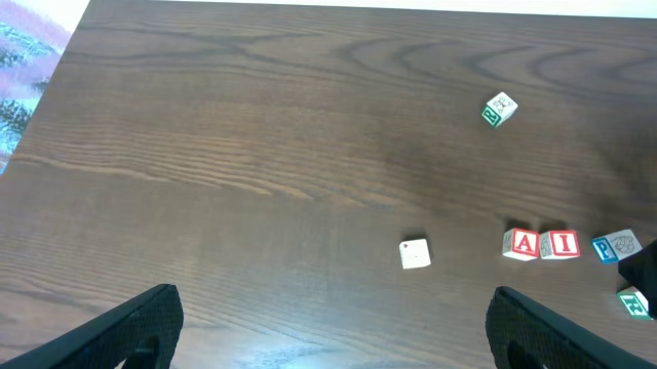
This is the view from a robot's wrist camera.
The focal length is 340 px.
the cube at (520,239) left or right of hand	right
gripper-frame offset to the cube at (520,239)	right 8.8 inches / down 6.2 inches / forward 10.0 inches
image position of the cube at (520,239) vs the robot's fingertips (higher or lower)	higher
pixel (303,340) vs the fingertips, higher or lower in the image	lower
